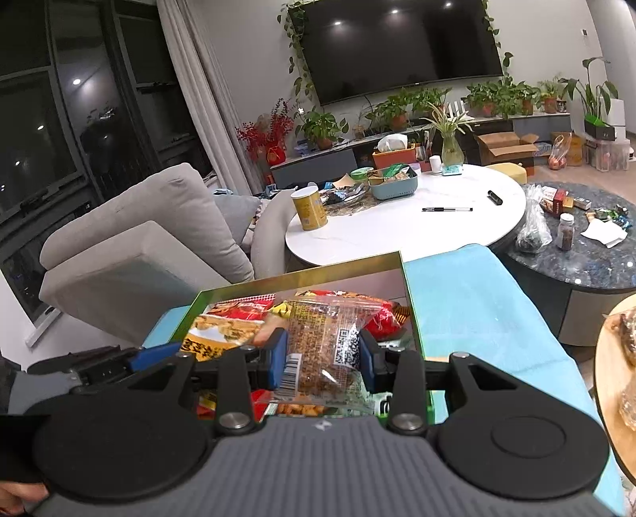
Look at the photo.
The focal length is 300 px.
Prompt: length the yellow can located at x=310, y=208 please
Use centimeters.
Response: Maybe 13 centimeters.

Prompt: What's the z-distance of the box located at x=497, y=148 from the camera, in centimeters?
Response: Its depth is about 167 centimeters.

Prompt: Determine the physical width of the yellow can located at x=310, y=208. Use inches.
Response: Close to 3 inches.

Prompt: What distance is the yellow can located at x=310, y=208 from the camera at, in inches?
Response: It's roughly 34 inches from the lens.

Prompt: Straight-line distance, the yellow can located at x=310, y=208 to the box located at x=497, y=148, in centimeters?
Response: Around 161 centimeters, point to point.

